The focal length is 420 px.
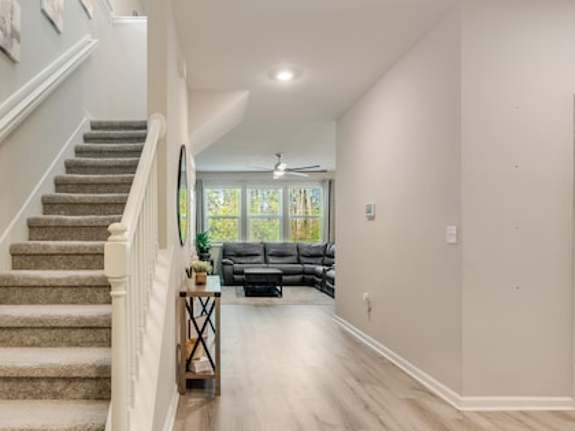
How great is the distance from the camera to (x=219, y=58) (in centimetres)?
355

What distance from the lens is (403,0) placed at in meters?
2.78

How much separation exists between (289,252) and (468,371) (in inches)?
271

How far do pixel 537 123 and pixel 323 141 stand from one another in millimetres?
4244

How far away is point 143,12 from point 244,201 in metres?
4.88

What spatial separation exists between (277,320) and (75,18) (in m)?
4.03

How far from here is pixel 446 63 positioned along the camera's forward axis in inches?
117

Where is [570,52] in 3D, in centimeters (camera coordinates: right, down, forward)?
(178, -104, 289)

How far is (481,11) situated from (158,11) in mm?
2030

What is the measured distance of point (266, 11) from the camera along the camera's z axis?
2833 millimetres

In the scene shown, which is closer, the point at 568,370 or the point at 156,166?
the point at 156,166

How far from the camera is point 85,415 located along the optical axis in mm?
1641

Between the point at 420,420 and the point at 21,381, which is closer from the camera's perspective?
the point at 21,381

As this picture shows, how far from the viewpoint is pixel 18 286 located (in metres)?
2.23

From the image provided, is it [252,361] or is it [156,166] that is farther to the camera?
[252,361]

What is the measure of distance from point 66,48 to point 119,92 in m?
1.38

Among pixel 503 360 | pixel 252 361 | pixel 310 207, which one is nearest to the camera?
pixel 503 360

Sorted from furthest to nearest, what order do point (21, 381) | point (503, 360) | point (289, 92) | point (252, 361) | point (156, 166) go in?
point (289, 92)
point (252, 361)
point (503, 360)
point (156, 166)
point (21, 381)

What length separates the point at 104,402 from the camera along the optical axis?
1.77 metres

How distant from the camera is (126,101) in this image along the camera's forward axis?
482 cm

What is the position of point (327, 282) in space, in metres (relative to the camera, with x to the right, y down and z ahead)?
(0.71, 1.26, 7.91)

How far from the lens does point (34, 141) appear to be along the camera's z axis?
281 cm

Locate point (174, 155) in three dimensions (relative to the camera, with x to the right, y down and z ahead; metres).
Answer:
(-0.76, -0.40, 2.74)
